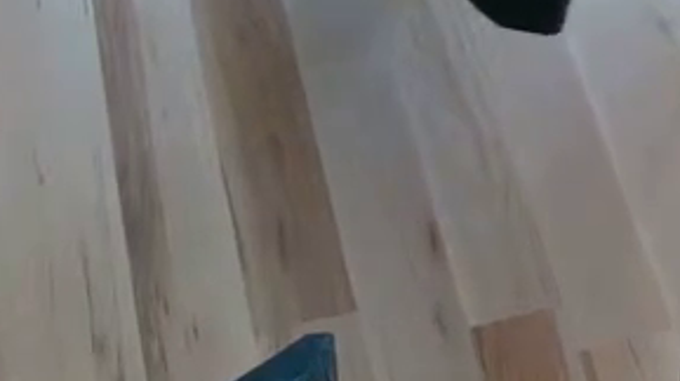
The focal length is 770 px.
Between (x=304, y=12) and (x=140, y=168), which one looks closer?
(x=140, y=168)

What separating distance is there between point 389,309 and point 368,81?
11.3 cm

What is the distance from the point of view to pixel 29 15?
0.38 m

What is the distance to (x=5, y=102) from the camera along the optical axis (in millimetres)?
364

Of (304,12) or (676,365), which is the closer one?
(676,365)

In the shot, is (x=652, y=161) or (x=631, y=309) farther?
(x=652, y=161)

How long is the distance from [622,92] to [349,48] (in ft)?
0.45

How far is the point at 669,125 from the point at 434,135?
0.390 ft

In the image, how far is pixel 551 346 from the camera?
31.9cm

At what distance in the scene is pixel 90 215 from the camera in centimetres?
34.3

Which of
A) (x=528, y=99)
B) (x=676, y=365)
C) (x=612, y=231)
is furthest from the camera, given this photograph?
(x=528, y=99)

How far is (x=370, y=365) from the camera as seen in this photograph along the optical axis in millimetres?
316

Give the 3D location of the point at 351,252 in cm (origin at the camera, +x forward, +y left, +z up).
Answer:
(33.6, -0.6, -2.7)

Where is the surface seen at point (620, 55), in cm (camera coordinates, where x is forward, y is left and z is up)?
(37.9, -14.4, 7.0)

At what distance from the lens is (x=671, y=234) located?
1.114 ft

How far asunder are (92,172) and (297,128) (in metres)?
0.09

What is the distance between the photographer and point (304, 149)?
14.01 inches

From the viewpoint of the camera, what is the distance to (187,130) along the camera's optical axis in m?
0.36

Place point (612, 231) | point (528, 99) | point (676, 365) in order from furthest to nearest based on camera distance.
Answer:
point (528, 99), point (612, 231), point (676, 365)

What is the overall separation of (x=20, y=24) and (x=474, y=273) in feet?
0.79

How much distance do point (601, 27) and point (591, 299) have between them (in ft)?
0.49

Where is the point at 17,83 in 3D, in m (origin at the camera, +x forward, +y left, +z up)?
(0.368, 0.142, 0.047)

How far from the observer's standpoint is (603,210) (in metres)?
0.34
